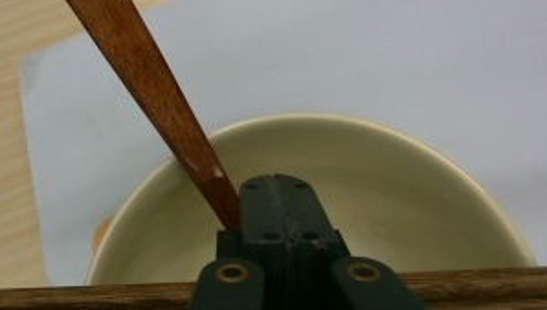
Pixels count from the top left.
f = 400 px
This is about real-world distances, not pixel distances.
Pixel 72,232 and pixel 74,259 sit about 1.4 cm from each other.
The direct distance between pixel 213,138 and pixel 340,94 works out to 10.1 cm.
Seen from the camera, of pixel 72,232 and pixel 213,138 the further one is pixel 72,232.
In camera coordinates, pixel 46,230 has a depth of 18.5 cm.
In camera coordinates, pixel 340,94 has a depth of 20.4 cm.
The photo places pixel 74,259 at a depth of 17.8 cm.
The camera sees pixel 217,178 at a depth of 11.6 cm.
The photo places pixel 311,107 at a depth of 20.2 cm.
